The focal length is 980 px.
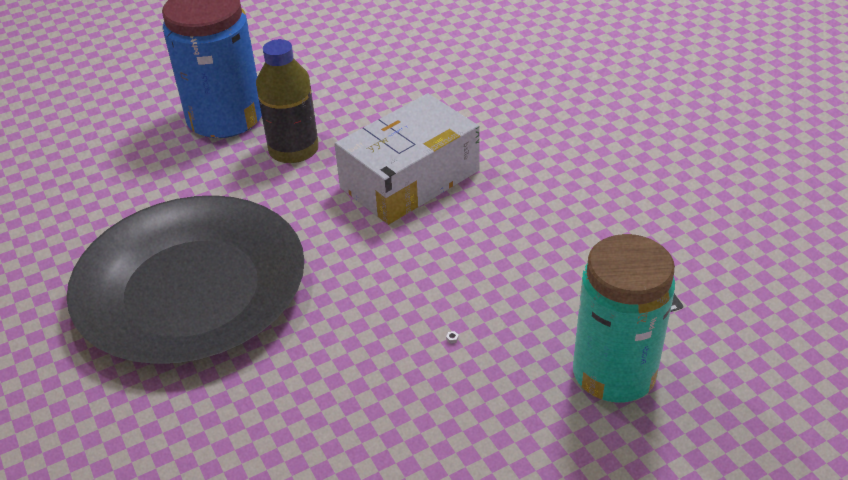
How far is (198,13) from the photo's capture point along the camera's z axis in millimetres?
1011

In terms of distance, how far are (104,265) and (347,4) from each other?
0.54 metres

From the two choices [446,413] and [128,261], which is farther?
[128,261]

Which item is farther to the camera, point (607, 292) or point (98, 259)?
point (98, 259)

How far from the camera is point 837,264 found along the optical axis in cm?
91.9

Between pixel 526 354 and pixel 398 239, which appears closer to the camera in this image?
pixel 526 354

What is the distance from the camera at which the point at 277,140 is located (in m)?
1.04

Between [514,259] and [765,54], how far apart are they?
47.2 centimetres

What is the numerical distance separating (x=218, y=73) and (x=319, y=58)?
20.2 centimetres

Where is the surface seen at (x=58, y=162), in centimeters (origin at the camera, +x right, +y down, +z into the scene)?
(-40.3, -8.5, 107.5)

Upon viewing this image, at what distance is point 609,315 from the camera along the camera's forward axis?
2.424 ft

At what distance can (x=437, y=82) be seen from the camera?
116.1 cm

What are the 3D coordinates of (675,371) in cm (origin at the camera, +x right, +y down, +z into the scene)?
(21.5, 11.2, 83.3)

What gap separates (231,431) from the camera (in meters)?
0.81

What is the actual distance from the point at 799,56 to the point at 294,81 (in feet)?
2.01

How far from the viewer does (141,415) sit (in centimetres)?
82.0

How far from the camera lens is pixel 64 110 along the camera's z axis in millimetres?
1147
